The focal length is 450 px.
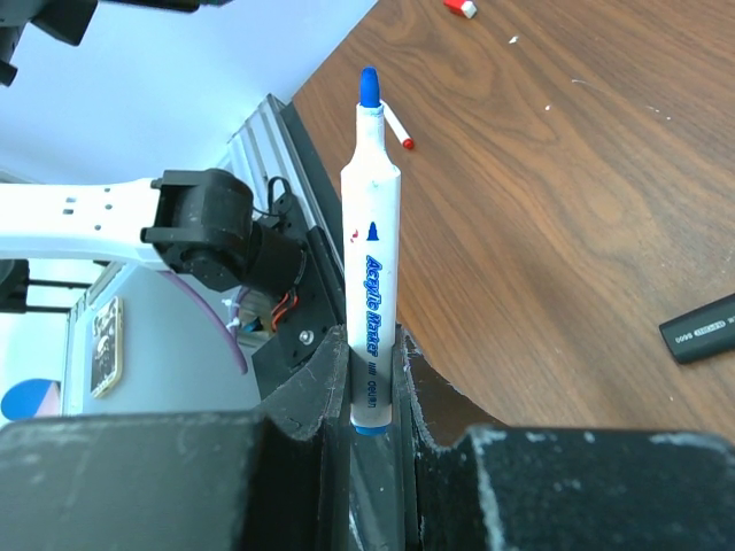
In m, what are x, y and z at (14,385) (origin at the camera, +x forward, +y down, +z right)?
(1.908, 0.439, -1.549)

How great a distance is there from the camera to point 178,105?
59.6cm

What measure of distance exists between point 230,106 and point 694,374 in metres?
0.61

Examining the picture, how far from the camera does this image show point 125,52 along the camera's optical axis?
52.8cm

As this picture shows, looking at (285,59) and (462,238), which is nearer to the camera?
(462,238)

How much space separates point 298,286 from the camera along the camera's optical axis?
44.5 cm

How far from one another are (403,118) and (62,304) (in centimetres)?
223.9

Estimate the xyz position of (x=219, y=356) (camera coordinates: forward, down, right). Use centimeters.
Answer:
(51.1, 8.4, -17.7)

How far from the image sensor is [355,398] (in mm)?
129

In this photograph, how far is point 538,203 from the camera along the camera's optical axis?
1.075 feet

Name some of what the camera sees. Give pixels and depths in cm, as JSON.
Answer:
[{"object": "white marker", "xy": [370, 277], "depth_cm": 10.8}]

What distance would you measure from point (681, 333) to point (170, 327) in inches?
22.41

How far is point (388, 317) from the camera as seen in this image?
0.383ft

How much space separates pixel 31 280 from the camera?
1.89 meters

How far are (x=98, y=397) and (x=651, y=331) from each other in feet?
2.30

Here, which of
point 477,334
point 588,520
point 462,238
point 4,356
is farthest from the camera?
point 4,356

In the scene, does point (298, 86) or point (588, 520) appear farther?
point (298, 86)

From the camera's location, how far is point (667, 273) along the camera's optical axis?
0.26m
